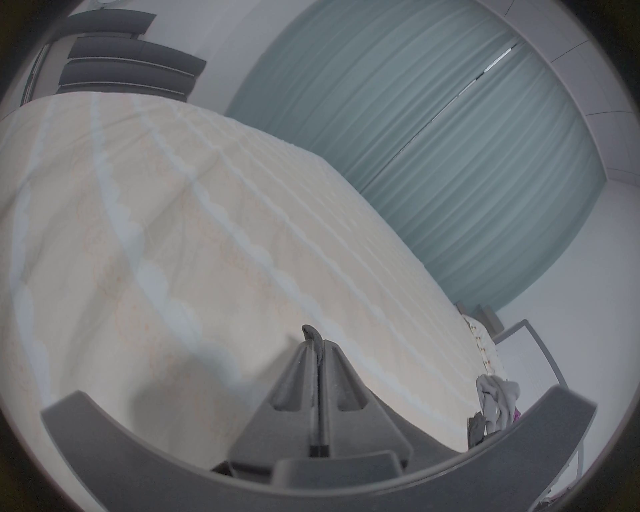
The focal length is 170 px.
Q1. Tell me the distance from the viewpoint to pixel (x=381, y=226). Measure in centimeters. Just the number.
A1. 70.6

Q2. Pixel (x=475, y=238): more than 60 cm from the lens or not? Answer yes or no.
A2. yes

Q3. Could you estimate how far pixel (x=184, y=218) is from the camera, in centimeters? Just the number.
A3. 10.4

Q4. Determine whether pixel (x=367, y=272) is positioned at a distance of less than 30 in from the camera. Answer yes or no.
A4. yes

